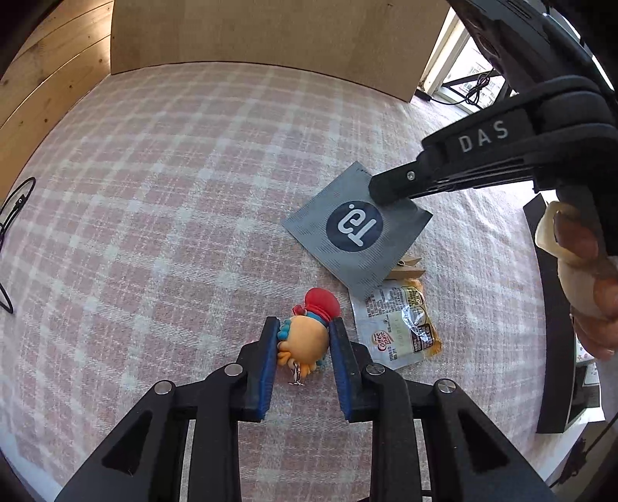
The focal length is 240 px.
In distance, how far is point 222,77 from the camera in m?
0.23

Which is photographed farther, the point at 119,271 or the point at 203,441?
the point at 119,271

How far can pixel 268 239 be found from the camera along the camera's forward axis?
0.489ft

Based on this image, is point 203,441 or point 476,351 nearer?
point 203,441

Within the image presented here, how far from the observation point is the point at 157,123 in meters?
0.18

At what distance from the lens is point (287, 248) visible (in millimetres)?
148

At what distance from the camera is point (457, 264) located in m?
0.17

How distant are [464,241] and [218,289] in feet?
0.67

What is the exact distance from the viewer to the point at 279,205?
0.527 feet

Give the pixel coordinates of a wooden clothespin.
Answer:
[407, 267]

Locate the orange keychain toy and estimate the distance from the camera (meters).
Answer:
(304,340), 0.107 meters

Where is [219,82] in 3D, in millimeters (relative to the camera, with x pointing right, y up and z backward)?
(-107, 223, -222)

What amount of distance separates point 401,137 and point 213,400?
28.1cm

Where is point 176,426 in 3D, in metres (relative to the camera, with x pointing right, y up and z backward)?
(-0.043, -0.055, -0.056)

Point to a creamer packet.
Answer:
(397, 327)

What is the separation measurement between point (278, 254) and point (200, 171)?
3.69 inches

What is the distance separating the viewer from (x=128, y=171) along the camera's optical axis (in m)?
0.16

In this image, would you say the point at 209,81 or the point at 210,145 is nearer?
the point at 210,145

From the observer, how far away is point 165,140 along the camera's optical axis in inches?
6.90

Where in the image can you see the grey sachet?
(357, 229)

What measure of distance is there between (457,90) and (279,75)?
16.81 inches
